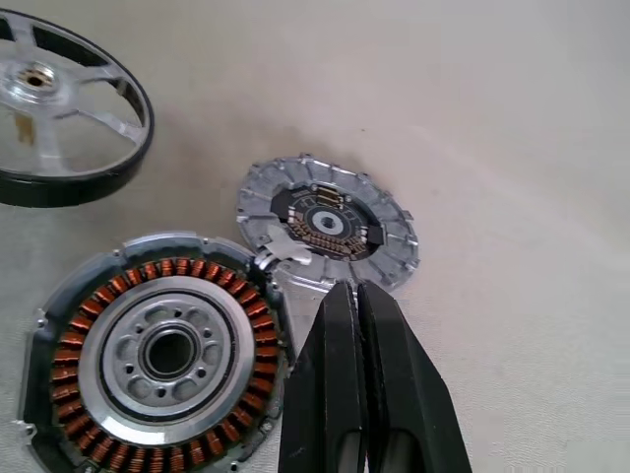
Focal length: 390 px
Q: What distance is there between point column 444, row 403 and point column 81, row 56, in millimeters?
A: 180 mm
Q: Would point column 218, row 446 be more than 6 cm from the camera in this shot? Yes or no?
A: Yes
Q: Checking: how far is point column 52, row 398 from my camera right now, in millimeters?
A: 126 mm
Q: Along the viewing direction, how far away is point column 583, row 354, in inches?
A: 7.6 in
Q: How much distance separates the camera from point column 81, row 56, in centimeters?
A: 15.7 cm
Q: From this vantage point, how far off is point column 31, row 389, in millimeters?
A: 123 mm
